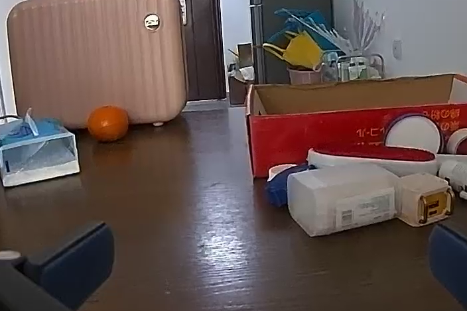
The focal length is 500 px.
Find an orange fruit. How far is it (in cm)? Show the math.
Location: (109, 124)
Endpoints: (87, 123), (129, 123)
Size in the image = 129 - 87 = 42 px
Real size ≈ 6.5 cm
Depth = focal length * real size / size in the image = 500 * 6.5 / 42 = 77.4 cm
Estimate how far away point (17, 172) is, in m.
0.538
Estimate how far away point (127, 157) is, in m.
0.643
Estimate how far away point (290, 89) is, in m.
0.756
